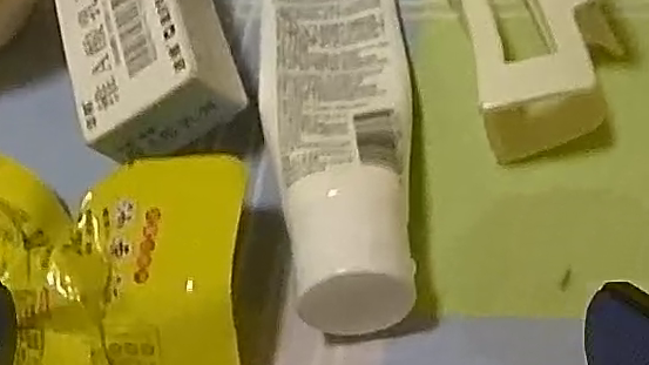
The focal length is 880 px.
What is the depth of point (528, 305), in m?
0.20
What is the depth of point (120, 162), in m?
0.24
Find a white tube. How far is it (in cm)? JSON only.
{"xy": [332, 68], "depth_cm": 24.9}
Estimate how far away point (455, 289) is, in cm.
21.1
